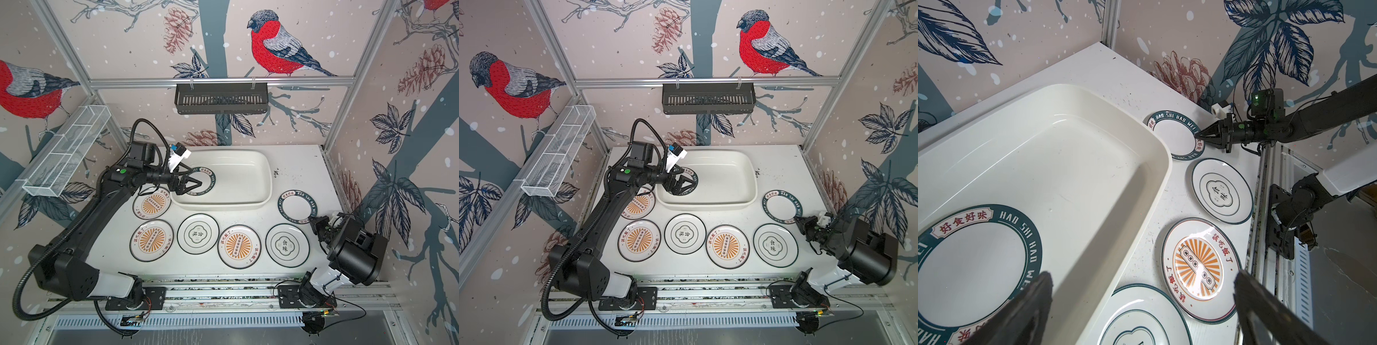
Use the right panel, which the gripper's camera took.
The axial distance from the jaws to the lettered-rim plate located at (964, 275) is 0.131 meters.
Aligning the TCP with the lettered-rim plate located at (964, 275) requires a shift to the left.
